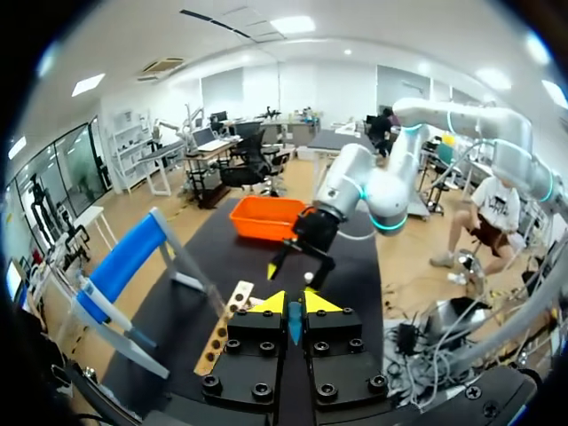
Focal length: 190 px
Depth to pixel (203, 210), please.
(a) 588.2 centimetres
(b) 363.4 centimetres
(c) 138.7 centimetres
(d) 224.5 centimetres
d

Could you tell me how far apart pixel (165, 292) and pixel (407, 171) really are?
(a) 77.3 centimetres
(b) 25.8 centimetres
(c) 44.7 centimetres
a

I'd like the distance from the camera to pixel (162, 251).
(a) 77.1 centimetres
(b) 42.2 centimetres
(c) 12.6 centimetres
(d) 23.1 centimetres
b

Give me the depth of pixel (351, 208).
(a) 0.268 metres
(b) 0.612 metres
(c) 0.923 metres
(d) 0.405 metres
d

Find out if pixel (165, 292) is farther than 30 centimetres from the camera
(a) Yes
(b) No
a

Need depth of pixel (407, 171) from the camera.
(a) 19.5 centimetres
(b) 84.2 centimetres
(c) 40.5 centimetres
c

